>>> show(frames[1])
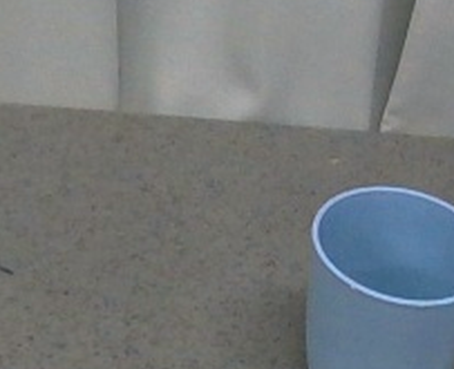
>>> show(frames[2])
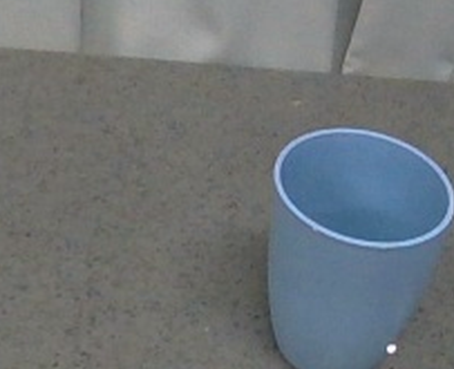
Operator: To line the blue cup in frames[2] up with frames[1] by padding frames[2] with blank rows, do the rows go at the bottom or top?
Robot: top
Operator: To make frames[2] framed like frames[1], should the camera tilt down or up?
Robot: up
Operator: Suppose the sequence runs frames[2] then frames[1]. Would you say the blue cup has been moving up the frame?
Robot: no
